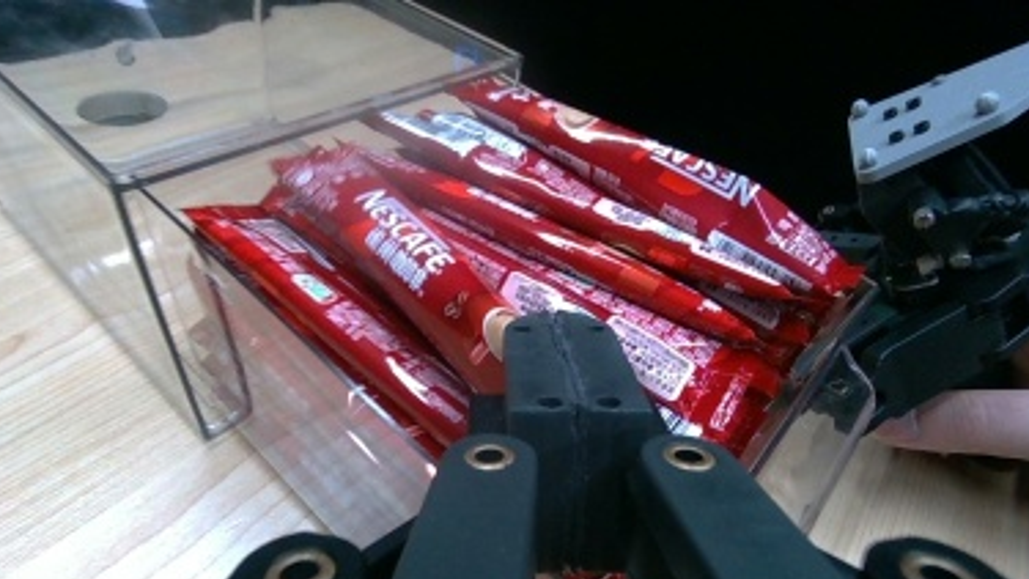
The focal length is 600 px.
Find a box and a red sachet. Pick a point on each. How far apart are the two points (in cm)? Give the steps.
Box: at (127, 108), depth ≈ 30.0 cm
Red sachet: at (701, 196), depth ≈ 17.9 cm
Gap across the image ≈ 25.9 cm
Depth gap = 30.0 - 17.9 = 12.1 cm
Total distance = √(gap across the image² + depth gap²) = √(25.9² + 12.1²) = 28.6 cm
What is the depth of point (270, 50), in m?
0.325
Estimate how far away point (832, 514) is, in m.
0.237
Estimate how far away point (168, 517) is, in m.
0.197
